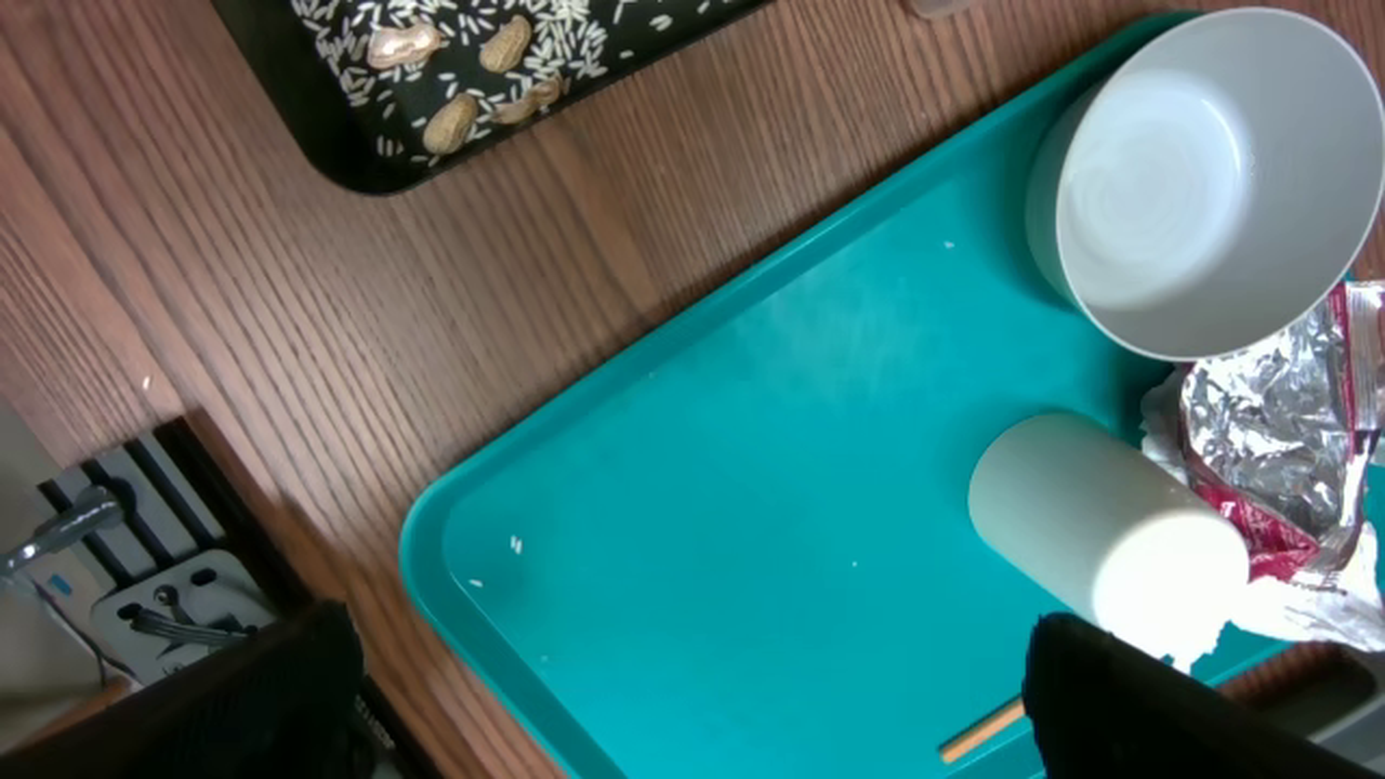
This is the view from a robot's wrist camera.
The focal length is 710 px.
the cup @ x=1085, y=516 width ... 0.060 m
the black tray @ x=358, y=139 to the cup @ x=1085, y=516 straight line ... 0.305 m
